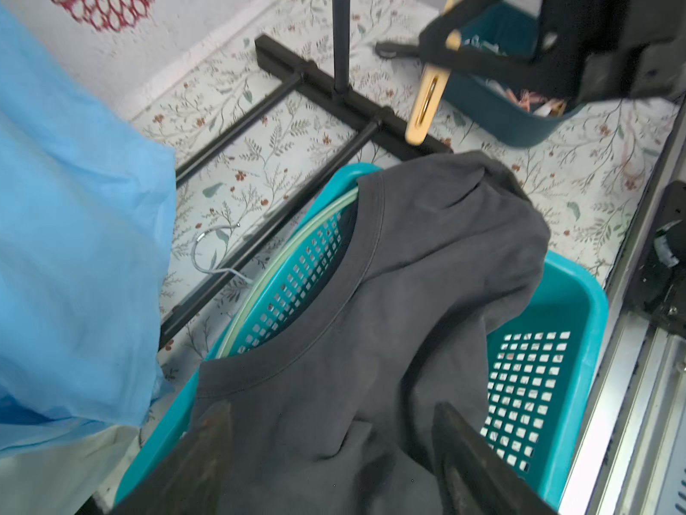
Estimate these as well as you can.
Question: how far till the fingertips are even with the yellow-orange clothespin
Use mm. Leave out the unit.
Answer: 129

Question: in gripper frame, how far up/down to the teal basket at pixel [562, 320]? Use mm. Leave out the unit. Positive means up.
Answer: -75

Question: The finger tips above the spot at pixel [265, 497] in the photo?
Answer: yep

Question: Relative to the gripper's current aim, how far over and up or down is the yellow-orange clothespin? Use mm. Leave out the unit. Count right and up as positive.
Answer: 57, 99

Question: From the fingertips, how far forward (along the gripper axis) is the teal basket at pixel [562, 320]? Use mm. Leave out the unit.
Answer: 140

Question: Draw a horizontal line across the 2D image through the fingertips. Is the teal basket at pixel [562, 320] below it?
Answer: nope

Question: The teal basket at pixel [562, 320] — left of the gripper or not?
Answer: nope

